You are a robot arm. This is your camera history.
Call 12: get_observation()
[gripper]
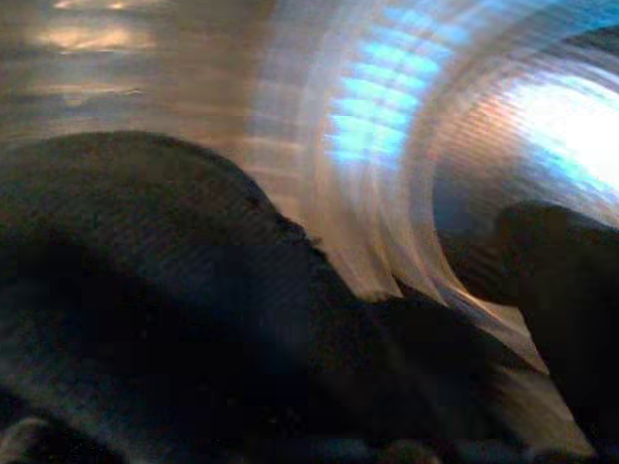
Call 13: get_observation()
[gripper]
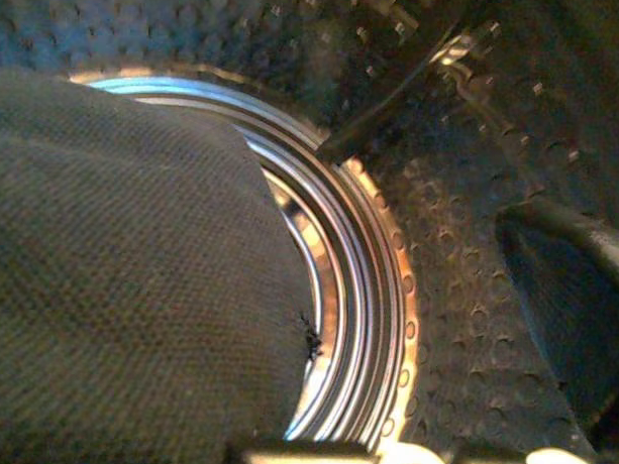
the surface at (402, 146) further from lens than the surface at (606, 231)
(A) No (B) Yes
(B) Yes
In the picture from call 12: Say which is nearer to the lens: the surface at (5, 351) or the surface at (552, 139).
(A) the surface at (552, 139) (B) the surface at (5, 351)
(B) the surface at (5, 351)
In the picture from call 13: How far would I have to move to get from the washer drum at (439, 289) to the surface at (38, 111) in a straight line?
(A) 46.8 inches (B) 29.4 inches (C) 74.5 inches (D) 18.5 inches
(D) 18.5 inches
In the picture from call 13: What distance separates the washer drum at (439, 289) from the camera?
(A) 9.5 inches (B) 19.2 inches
(B) 19.2 inches
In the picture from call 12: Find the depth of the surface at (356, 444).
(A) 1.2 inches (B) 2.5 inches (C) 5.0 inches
(B) 2.5 inches
